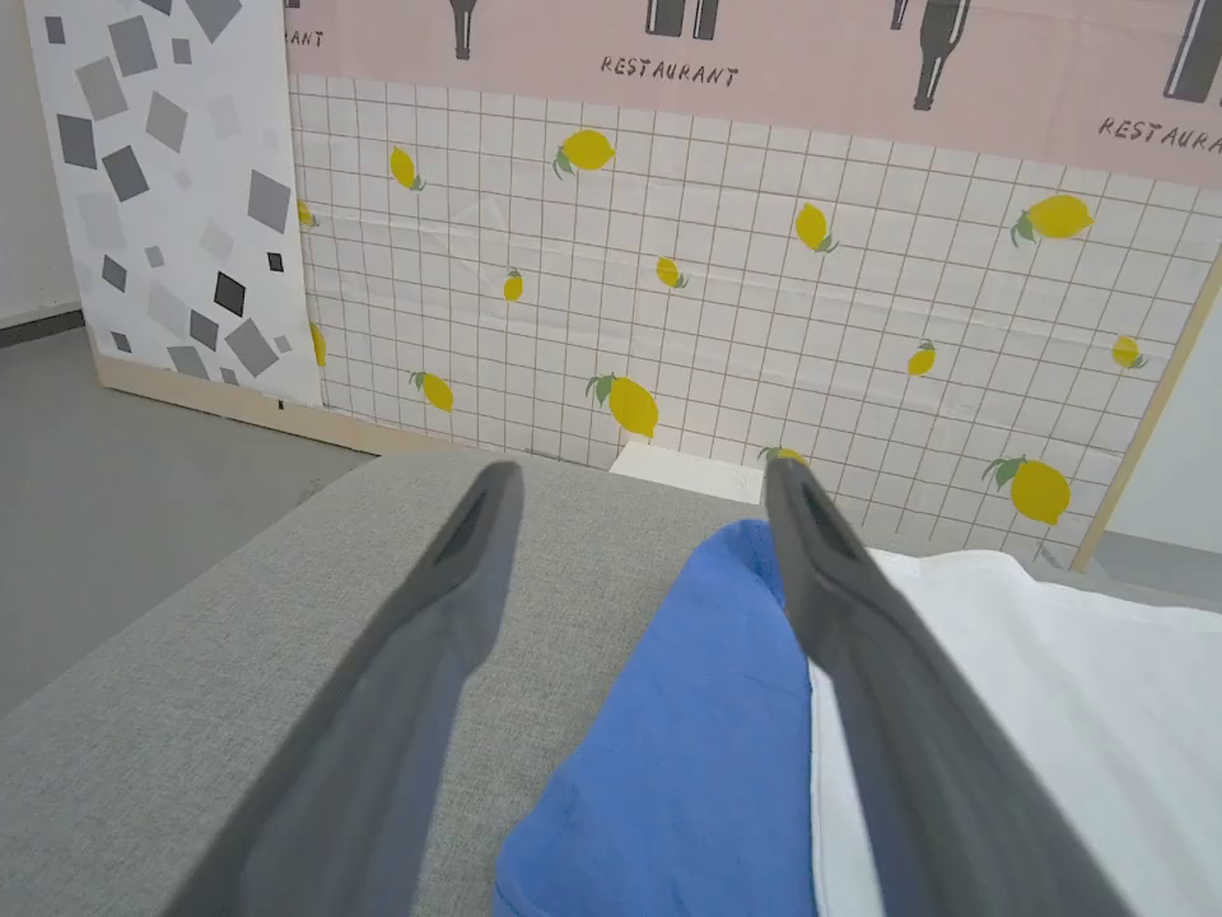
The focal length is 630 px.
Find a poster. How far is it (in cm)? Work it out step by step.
Position in the image: (749, 231)
Edges: (307, 282), (1203, 282)
Span in pixels = 1203 − 307 = 896 px
Real span ≈ 129.1 cm
Depth = focal length × real span ÷ span in pixels = 630 × 129.1 ÷ 896 = 90.8 cm
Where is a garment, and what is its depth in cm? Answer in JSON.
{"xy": [663, 832], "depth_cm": 22.2}
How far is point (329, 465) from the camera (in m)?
1.168
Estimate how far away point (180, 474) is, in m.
1.117
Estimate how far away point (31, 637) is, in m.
0.776
